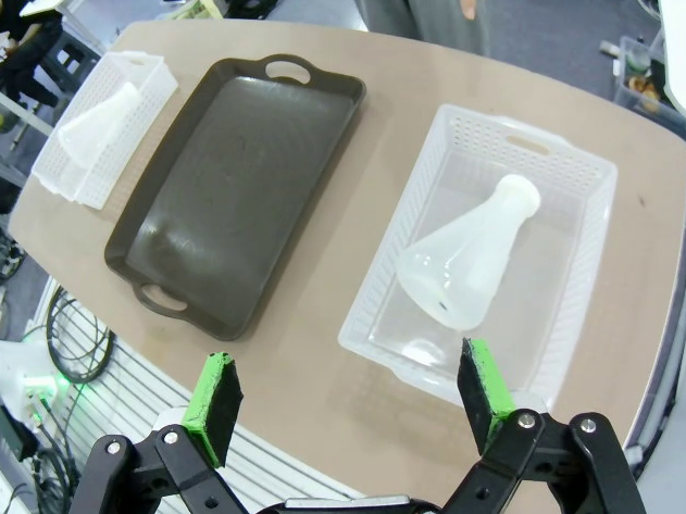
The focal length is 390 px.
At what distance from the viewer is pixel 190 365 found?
476mm

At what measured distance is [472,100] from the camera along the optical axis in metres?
0.489

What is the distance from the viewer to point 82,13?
260.4 centimetres

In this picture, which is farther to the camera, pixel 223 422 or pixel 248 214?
pixel 248 214

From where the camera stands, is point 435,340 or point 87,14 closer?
point 435,340

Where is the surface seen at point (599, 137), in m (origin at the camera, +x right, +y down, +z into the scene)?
(0.344, -0.163, 0.433)

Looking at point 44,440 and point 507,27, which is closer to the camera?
point 44,440

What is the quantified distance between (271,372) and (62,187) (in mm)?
550

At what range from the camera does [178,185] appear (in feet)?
1.829

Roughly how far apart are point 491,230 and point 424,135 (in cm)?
18.1

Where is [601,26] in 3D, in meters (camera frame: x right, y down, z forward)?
(1.356, -1.222, 1.485)

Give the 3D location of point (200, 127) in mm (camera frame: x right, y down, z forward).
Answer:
(-228, -209, 582)

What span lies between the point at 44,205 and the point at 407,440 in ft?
2.639

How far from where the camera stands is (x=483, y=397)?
0.343ft

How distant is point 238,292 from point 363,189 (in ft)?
0.669

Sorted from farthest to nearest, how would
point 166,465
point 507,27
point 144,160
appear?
point 507,27
point 144,160
point 166,465

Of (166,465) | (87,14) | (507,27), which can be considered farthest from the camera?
(87,14)

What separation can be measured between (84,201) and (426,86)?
1.839 feet

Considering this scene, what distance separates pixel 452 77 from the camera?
50.6 centimetres

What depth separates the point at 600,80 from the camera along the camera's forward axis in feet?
4.626

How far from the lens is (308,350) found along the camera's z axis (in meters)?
0.449

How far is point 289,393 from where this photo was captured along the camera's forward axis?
1.441 ft

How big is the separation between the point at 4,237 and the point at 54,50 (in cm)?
127.7
